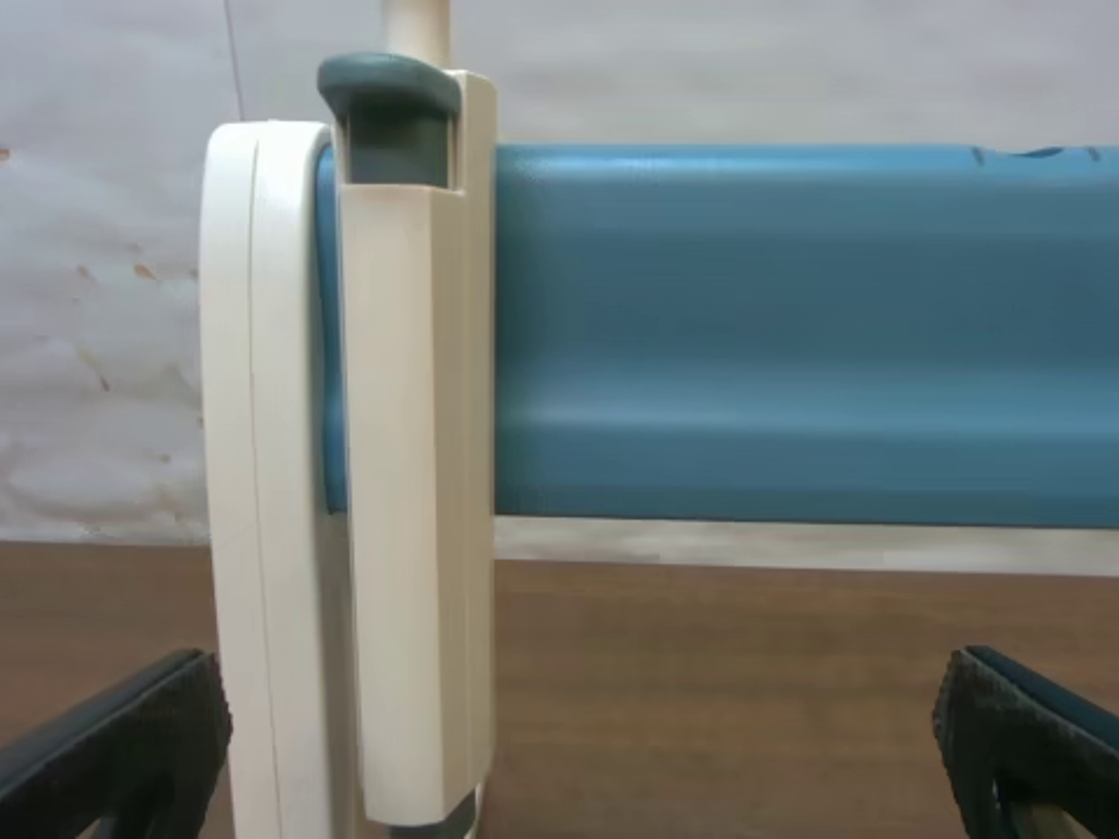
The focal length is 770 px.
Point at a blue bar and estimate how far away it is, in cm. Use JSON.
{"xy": [835, 334], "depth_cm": 14.4}
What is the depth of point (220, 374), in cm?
14.8
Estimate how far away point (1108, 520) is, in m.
0.142
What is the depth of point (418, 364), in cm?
12.2
